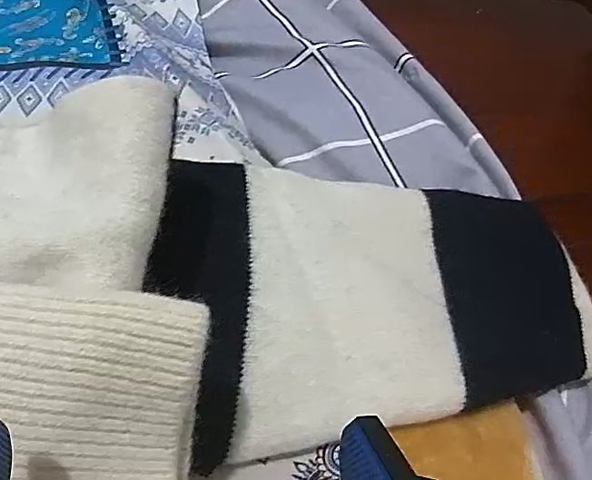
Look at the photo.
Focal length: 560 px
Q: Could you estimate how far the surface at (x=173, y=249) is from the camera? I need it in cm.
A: 21.9 centimeters
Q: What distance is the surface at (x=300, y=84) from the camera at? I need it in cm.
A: 35.3 centimeters
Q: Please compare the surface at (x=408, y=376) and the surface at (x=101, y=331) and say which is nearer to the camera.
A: the surface at (x=101, y=331)
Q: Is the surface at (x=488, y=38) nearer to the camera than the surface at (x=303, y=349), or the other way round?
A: the surface at (x=303, y=349)
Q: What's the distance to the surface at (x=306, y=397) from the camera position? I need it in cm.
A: 20.8 centimeters
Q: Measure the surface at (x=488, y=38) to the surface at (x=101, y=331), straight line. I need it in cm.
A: 154.6 centimeters
